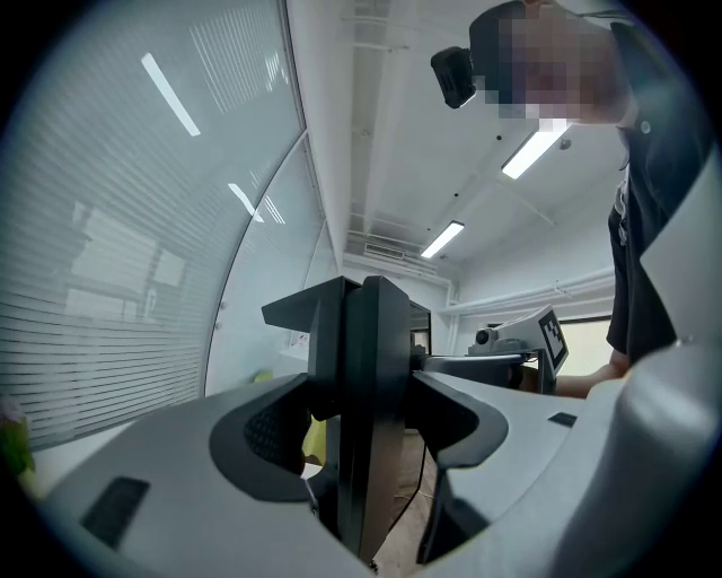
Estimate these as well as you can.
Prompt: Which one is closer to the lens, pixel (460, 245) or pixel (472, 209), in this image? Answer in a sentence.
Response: Pixel (472, 209) is closest.

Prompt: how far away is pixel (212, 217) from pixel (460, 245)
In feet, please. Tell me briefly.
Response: Just about 12.1 feet.

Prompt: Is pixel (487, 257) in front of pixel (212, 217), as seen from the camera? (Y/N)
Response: N

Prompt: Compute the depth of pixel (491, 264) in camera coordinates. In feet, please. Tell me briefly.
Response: 9.2 feet or so.

